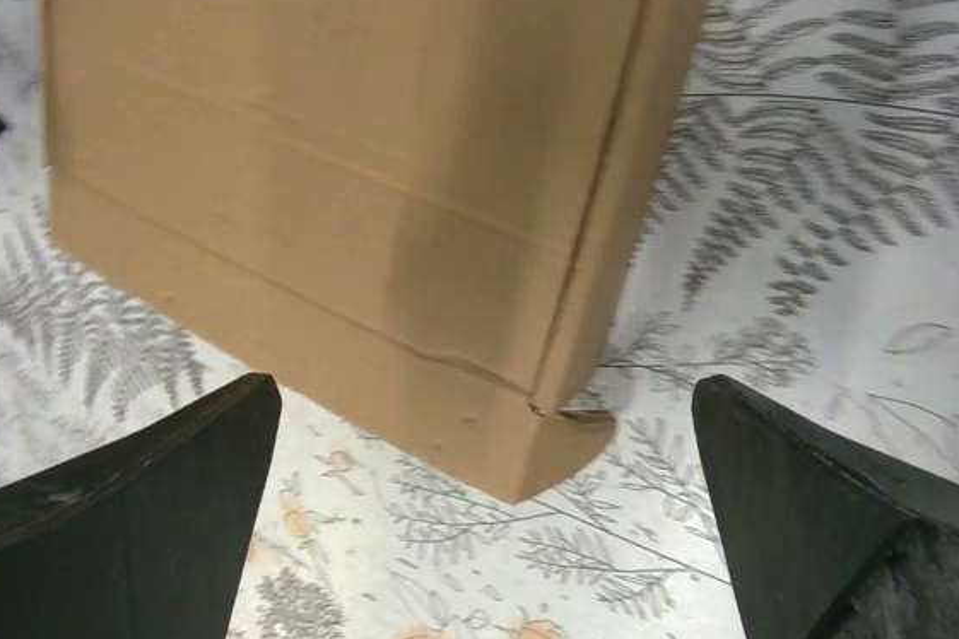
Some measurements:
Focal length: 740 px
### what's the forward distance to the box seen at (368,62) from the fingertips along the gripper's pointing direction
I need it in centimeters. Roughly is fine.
7 cm

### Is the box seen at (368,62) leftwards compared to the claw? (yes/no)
Yes

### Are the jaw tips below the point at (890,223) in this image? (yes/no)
Yes

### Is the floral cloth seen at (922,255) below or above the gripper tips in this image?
Above

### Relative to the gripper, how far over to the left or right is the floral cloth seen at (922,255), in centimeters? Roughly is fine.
9 cm right

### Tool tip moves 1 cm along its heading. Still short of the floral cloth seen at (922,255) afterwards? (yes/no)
Yes

